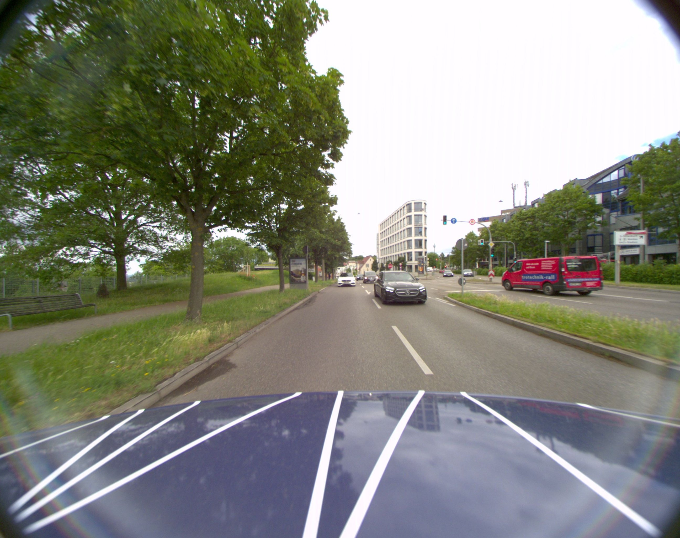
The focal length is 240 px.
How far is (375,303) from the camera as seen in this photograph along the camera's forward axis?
44.0ft

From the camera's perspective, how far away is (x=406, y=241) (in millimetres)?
68692

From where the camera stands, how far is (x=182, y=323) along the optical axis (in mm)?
6062

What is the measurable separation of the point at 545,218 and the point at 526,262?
71.9 ft

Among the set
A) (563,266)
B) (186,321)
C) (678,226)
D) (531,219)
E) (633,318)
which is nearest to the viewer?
(186,321)

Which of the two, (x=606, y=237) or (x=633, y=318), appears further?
(x=606, y=237)

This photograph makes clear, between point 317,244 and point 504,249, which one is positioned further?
point 504,249

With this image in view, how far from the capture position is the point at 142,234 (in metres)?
13.7

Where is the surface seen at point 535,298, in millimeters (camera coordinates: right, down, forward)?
(10911, 1471, 13420)

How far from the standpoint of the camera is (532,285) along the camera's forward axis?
42.6 ft

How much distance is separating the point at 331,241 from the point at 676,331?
74.8 ft

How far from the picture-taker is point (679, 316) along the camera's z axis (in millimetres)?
7734

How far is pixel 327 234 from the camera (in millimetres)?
27555

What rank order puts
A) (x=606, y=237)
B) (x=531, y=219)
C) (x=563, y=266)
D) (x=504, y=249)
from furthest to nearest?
(x=504, y=249)
(x=531, y=219)
(x=606, y=237)
(x=563, y=266)

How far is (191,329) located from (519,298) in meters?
15.8

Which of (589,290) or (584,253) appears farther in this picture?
(584,253)

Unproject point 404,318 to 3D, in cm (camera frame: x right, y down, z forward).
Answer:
(232, 172, 879)

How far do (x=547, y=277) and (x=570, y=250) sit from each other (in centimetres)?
4285

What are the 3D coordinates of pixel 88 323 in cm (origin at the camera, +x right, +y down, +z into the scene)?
(-807, 166, 763)

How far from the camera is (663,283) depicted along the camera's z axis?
17.1 meters

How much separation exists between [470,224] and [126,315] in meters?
25.2

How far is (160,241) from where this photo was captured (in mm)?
17060

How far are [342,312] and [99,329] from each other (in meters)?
8.05
